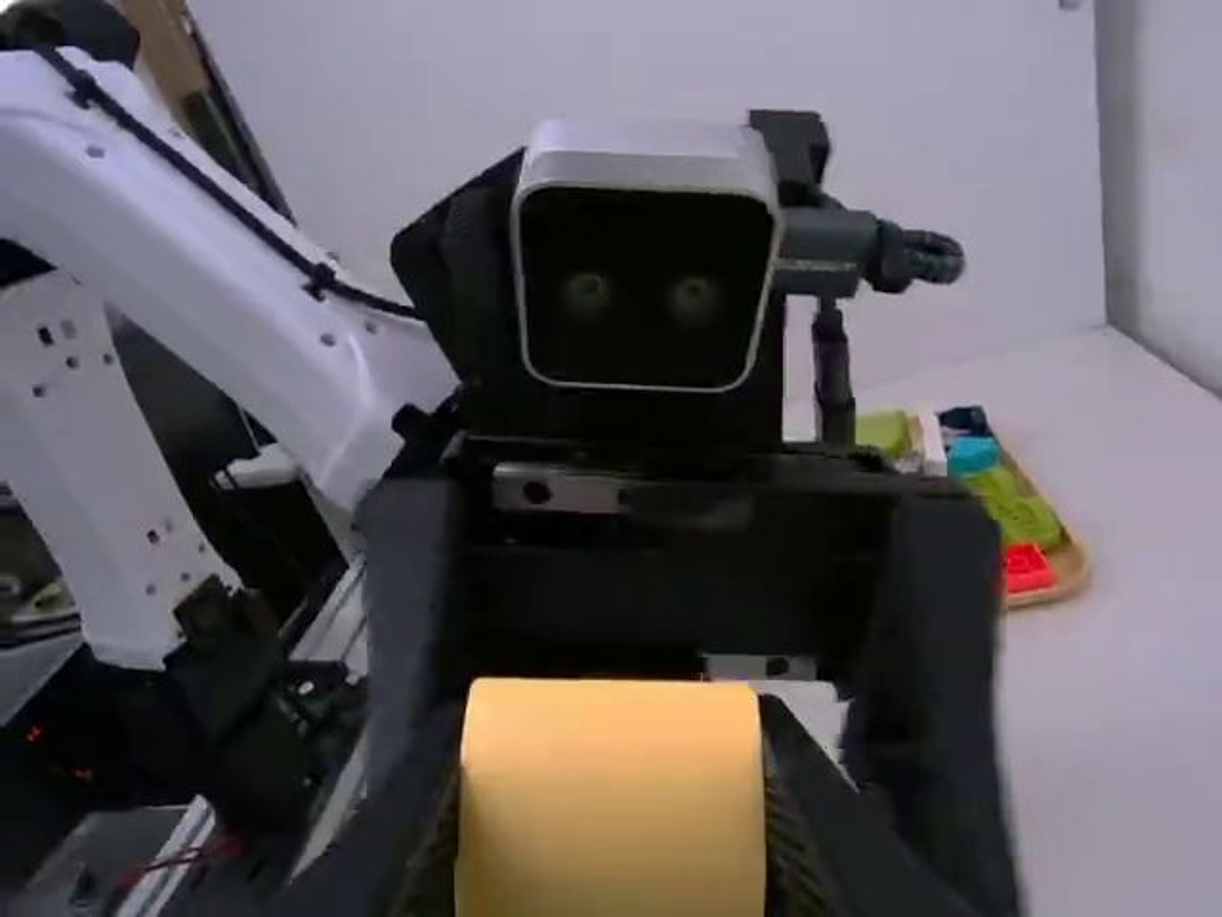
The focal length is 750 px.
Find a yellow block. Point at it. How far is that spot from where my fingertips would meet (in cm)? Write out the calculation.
Where the fingertips would meet: at (618, 742), depth ≈ 9.5 cm
Yellow block: at (613, 797), depth ≈ 7.8 cm
Ahead = object depth − fingertip depth = 7.8 − 9.5 = -1.7 cm
Right of the fingertips ≈ -0.1 cm
Down from the fingertips ≈ 0.0 cm
Total distance = √(ahead² + right² + down²) = √((-1.7)² + (-0.1)² + 0.0²) = 1.7 cm
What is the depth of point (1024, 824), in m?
0.364
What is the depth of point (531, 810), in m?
0.078
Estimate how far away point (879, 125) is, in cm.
69.6
